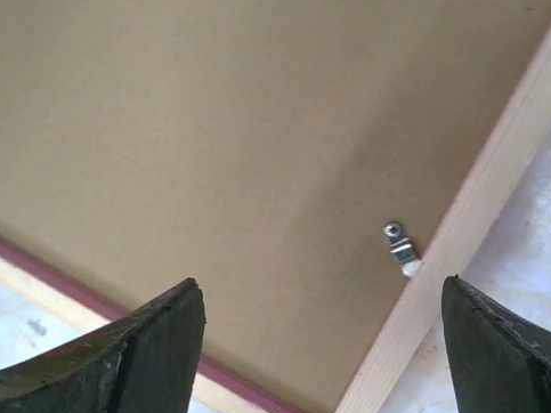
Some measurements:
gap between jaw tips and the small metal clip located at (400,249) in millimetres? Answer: 58 mm
